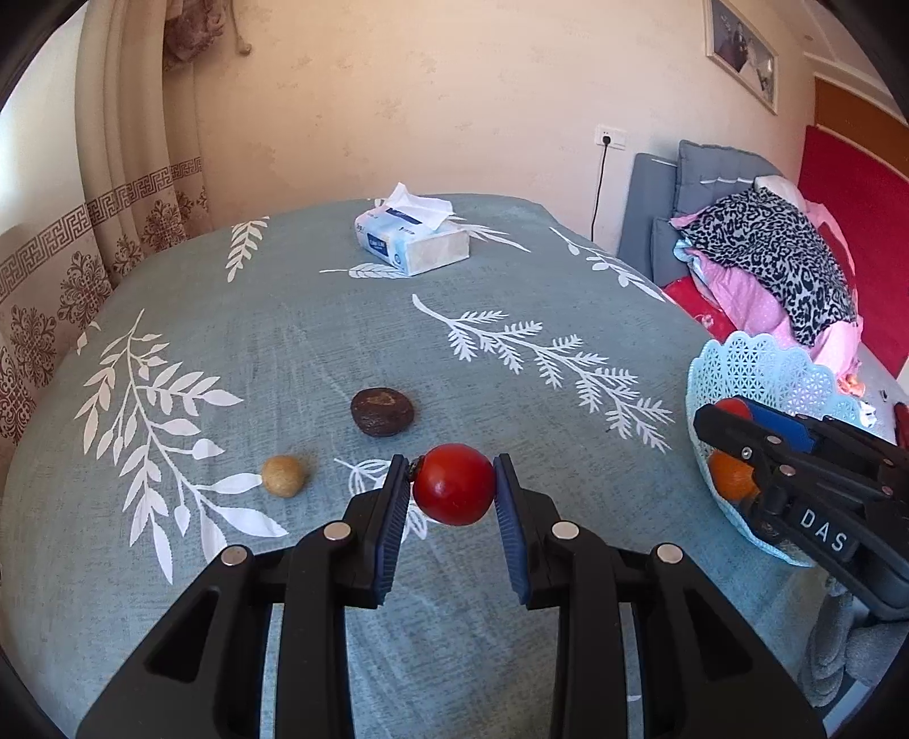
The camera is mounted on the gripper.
Query: By the rule that equal-sized things look smaller with distance, which of two equal-sized objects at these positions would seem smallest, the red tomato at (453, 484) or the small tan fruit at (283, 475)?
Result: The small tan fruit.
Query: Two claims: the red tomato at (453, 484) is to the left of the small tan fruit at (283, 475), or the red tomato at (453, 484) is to the right of the small tan fruit at (283, 475), from the camera's view. Which direction appears in the false claim: right or left?
Result: Left.
Query: If the lens is focused on the small tan fruit at (283, 475), should I tell the photographer to turn the focus nearer or farther to sharpen the red tomato at (453, 484)?
Result: Nearer.
Query: If the robot grabbed the red tomato at (453, 484) when it meant to grab the small tan fruit at (283, 475), did it err to the left or right?
Result: Right.
